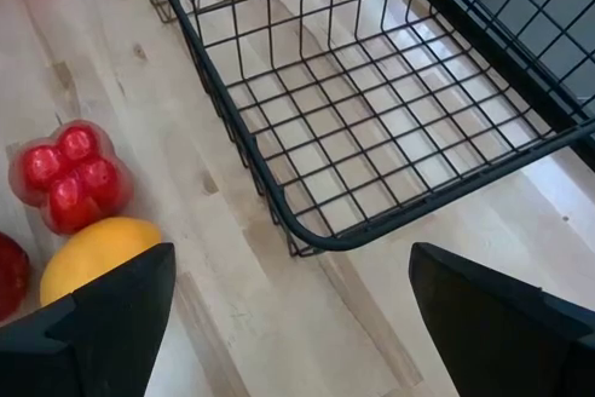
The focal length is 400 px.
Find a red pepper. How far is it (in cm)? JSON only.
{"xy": [69, 174], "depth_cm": 21.9}
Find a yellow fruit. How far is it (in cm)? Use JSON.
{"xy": [117, 237], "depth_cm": 22.4}
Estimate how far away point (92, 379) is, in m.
0.064
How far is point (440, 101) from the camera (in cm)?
33.5
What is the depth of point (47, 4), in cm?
36.6
